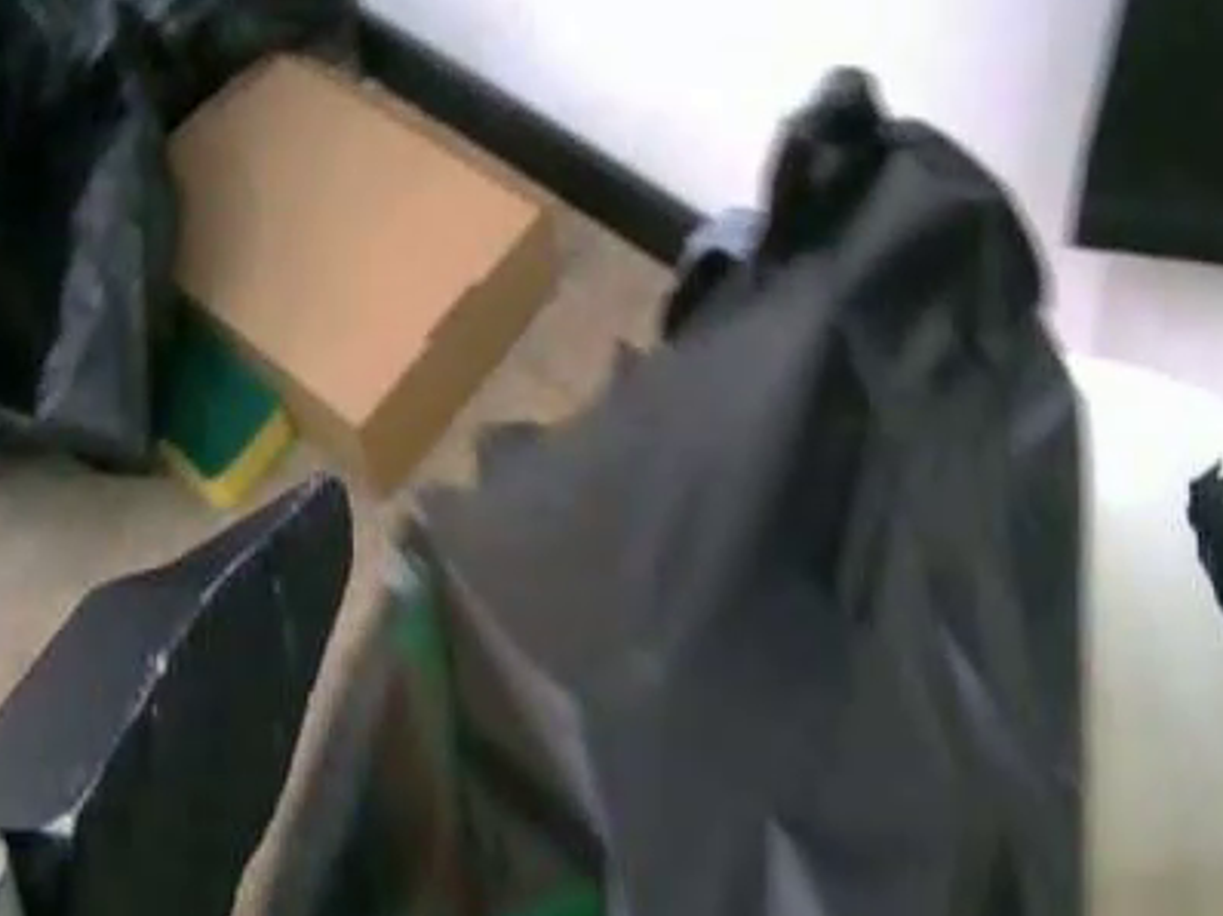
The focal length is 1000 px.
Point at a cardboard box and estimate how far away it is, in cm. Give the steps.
Location: (370, 265)
Opposite edges: (179, 129), (490, 371)
Size in pixels = sqrt((490 - 179)**2 + (371 - 129)**2) = 394 px
True size ~ 28.9 cm
Depth = focal length * true size / size in pixels = 1000 * 28.9 / 394 = 73.4 cm
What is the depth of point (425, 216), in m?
0.71
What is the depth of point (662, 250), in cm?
74.8
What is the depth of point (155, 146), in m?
0.66
